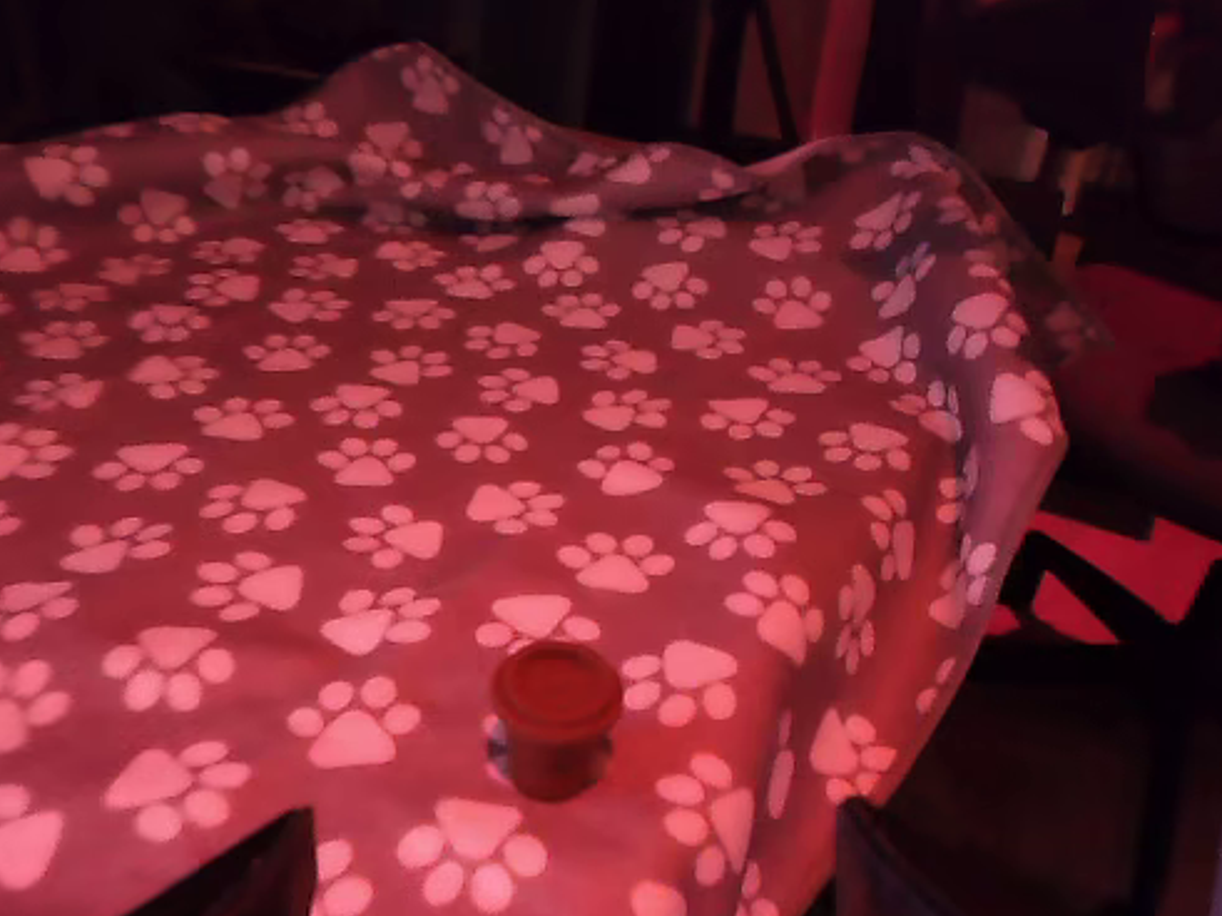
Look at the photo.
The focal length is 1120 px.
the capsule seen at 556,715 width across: 1 in
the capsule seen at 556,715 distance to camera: 10 in
